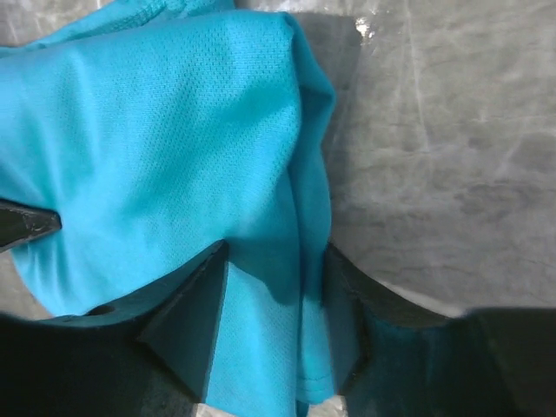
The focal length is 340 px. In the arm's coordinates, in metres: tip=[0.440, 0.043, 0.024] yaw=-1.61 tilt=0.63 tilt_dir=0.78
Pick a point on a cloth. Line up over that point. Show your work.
Cloth: pixel (162, 123)
Going straight down, the gripper lands at: (272, 249)
Error right in the picture: about -0.039 m
Error up in the picture: about 0.054 m
Picture right, in the arm's axes = (cos(yaw), sin(yaw)) = (cos(-1.61), sin(-1.61)) = (-0.039, -0.999)
Picture up, in the arm's axes = (-sin(yaw), cos(yaw)) = (0.999, -0.039)
Move = error right * picture right + error up * picture up = -0.039 * (-0.039, -0.999) + 0.054 * (0.999, -0.039) = (0.055, 0.037) m
Target = tip + move = (0.440, 0.043) + (0.055, 0.037) = (0.495, 0.080) m
Length of the move = sqrt(0.055^2 + 0.037^2) = 0.066 m
Lined up to begin with (within 0.02 m)? 0.066 >= 0.02, so no
